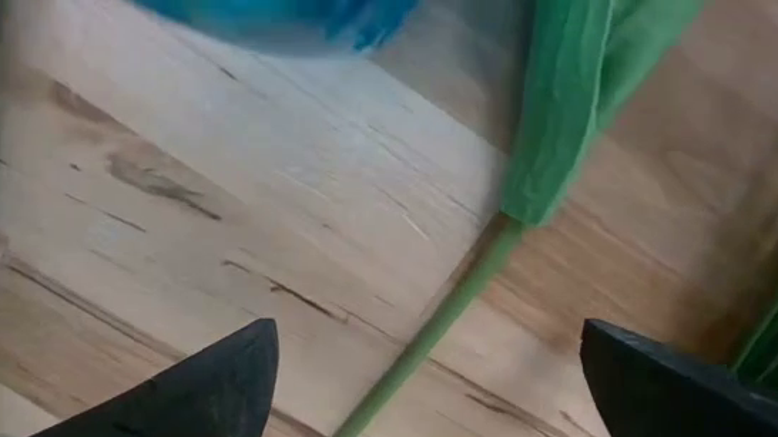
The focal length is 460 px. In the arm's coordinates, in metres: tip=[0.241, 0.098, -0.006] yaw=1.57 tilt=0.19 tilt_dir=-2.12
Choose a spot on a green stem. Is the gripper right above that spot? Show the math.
Green stem: pixel (399, 373)
Going straight down, the gripper lands at: (439, 325)
Gap right in the image ≈ -0.010 m
Gap up in the image ≈ -0.013 m
Image right, in the arm's axes = (cos(yaw), sin(yaw)) = (cos(1.57), sin(1.57)) = (0.001, 1.000)
Image up, in the arm's axes = (-sin(yaw), cos(yaw)) = (-1.000, 0.001)
Move = gap right × image right + gap up × image up = -0.010 × (0.001, 1.000) + (-0.013) × (-1.000, 0.001) = (0.013, -0.010) m
Target = tip + move = (0.241, 0.098) + (0.013, -0.010) = (0.254, 0.088) m
Distance to move = √(0.013² + (-0.010)²) = 0.016 m
Lined up (within 0.02 m)? 0.016 < 0.02, so yes
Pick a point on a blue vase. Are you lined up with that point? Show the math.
Blue vase: pixel (271, 22)
Going straight down, the gripper lands at: (439, 325)
Gap right in the image ≈ -0.039 m
Gap up in the image ≈ 0.070 m
Image right, in the arm's axes = (cos(yaw), sin(yaw)) = (cos(1.57), sin(1.57)) = (0.001, 1.000)
Image up, in the arm's axes = (-sin(yaw), cos(yaw)) = (-1.000, 0.001)
Move = gap right × image right + gap up × image up = -0.039 × (0.001, 1.000) + 0.070 × (-1.000, 0.001) = (-0.070, -0.039) m
Target = tip + move = (0.241, 0.098) + (-0.070, -0.039) = (0.171, 0.059) m
Distance to move = √((-0.070)² + (-0.039)²) = 0.080 m
Lined up (within 0.02 m)? 0.080 ≥ 0.02, so no
